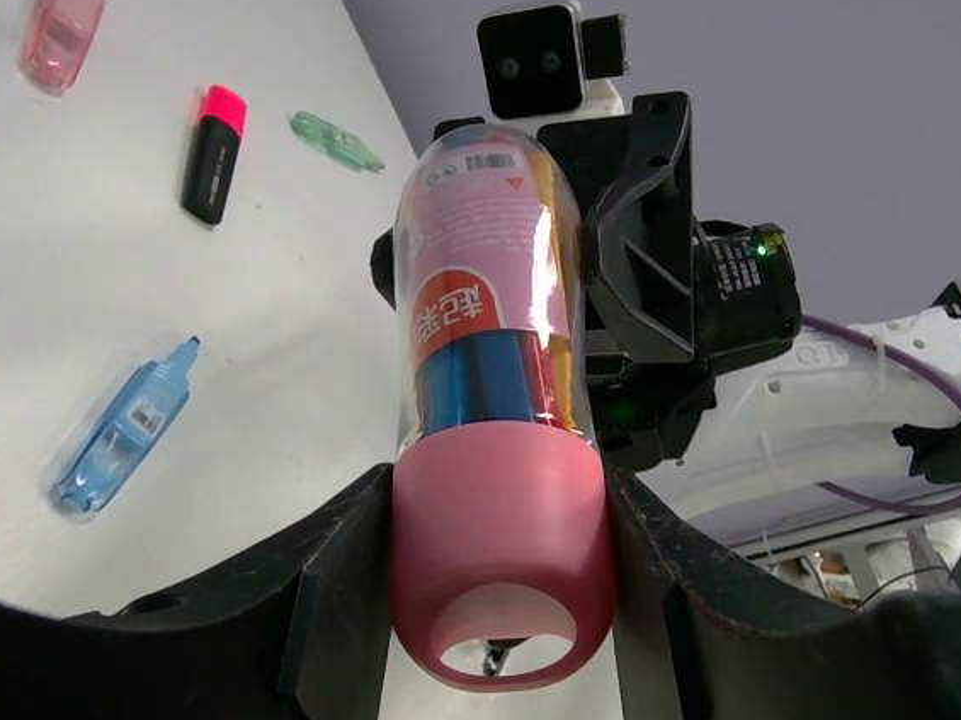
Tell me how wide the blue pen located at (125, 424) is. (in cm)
2.7cm
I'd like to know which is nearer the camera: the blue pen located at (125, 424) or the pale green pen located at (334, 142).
the blue pen
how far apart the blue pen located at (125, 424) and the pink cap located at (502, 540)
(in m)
0.262m
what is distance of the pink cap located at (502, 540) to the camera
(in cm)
11.0cm
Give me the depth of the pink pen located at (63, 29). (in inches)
13.5in
